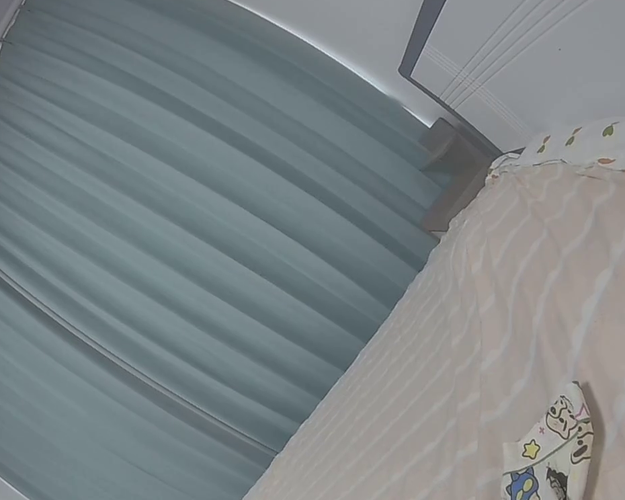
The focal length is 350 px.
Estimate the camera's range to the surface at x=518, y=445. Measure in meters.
~0.300 m
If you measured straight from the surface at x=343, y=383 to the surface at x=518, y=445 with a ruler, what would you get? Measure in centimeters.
~92.8 cm
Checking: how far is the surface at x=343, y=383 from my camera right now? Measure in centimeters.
~118.0 cm
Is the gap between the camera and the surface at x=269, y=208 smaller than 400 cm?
Yes
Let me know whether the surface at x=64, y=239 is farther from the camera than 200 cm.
No
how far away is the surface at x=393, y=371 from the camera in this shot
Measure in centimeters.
~83.6 cm
